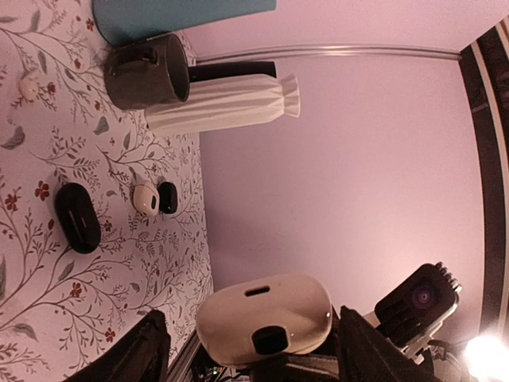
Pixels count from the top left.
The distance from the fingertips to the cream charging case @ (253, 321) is 1.4 cm.
